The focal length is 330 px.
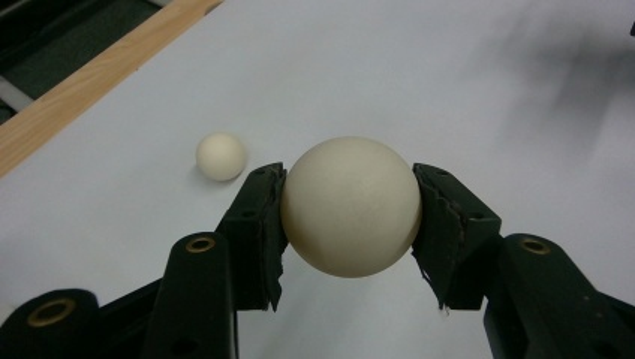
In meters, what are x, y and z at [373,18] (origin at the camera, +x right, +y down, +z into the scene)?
(0.067, -0.191, 0.384)

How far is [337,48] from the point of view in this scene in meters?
0.360

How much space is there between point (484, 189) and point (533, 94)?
0.125 metres

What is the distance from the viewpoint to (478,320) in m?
0.213

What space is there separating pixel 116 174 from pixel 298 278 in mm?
192

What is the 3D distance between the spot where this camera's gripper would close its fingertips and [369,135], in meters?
0.192

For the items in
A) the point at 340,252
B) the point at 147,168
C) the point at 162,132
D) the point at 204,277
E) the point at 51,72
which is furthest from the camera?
the point at 51,72

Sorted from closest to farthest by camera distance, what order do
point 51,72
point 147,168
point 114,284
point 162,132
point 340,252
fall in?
point 340,252, point 114,284, point 147,168, point 162,132, point 51,72

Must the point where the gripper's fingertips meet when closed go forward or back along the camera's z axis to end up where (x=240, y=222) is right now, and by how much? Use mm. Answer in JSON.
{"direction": "back", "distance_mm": 40}

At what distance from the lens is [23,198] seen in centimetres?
28.3

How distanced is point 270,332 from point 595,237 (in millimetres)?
244

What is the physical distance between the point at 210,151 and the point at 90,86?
0.248m

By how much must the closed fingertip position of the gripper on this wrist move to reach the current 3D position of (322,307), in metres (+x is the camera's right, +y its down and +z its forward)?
(-0.006, 0.080, 0.109)

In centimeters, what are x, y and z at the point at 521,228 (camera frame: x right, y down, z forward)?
(15.4, 3.6, 24.3)

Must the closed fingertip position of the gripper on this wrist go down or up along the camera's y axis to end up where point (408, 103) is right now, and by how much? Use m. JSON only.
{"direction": "up", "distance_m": 0.080}

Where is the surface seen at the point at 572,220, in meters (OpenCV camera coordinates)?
(0.193, 0.031, 0.244)

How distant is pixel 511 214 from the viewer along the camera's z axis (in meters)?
0.249

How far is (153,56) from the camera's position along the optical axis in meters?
0.373

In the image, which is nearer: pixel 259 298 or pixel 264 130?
pixel 259 298

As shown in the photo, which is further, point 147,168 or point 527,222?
point 147,168

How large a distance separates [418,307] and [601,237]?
5.81 inches

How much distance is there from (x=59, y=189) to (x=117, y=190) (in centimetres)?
5.5

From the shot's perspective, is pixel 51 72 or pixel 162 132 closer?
pixel 162 132

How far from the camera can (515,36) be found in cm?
35.3

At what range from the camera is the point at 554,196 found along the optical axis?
25.5 centimetres

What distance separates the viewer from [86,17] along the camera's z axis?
1.557 m

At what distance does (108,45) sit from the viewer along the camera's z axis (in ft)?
4.721
